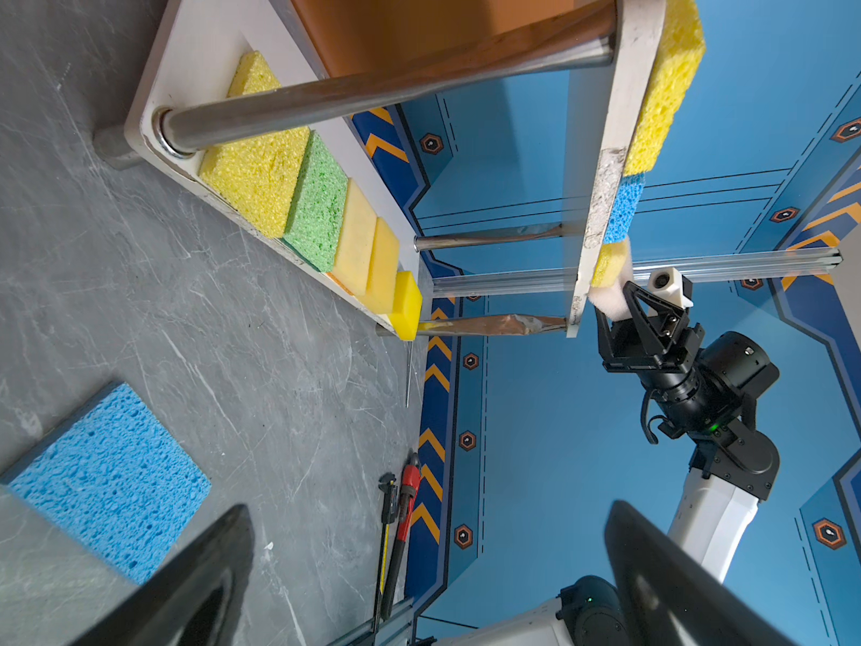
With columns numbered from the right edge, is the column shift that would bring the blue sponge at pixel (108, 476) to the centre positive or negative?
Negative
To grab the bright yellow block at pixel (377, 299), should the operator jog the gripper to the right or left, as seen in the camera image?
Left
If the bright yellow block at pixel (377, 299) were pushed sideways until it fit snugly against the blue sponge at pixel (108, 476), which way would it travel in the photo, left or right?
Left
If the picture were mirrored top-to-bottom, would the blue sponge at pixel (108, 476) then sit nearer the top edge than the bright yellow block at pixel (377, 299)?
Yes
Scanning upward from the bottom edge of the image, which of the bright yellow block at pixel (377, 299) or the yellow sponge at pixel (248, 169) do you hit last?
The yellow sponge
